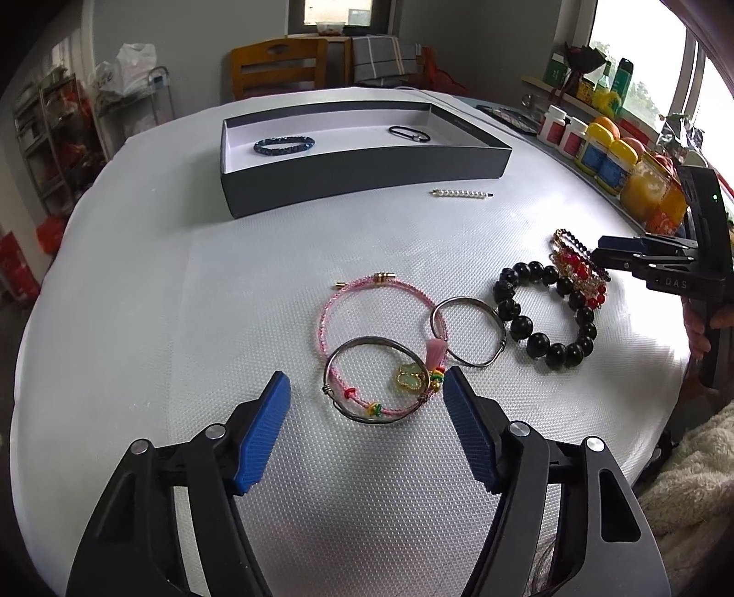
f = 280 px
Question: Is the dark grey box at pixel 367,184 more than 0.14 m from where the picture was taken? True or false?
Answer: True.

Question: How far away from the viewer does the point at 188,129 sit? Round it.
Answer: Around 0.35 m.

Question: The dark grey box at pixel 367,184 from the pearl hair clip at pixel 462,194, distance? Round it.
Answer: Roughly 0.09 m in a straight line.

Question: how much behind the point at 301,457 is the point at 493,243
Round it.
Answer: About 0.10 m.

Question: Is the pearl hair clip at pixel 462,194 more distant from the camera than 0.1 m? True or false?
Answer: True.

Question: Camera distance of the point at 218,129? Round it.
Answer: Its depth is about 0.33 m.

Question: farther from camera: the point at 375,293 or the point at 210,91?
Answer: Looks like the point at 210,91.

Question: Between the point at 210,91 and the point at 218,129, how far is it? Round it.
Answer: Best guess: 0.94 m.

